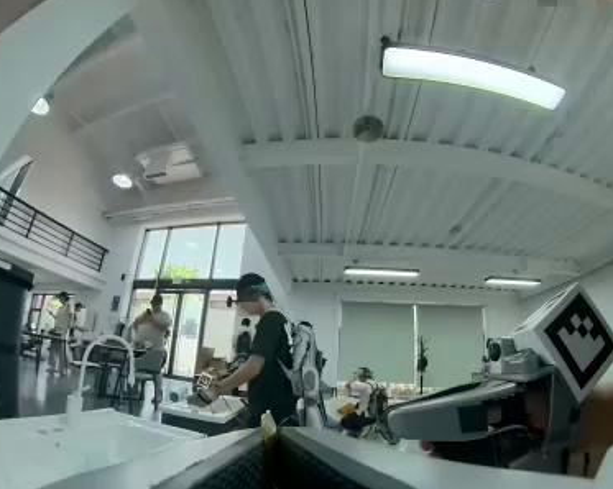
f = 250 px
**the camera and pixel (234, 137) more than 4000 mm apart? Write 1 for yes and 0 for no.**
0

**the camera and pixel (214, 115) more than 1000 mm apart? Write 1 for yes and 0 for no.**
1

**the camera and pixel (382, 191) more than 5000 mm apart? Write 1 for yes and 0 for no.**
0

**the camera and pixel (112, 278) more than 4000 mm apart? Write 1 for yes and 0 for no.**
1

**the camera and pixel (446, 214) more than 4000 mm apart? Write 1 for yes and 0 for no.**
0

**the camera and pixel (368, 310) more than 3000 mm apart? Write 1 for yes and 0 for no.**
1

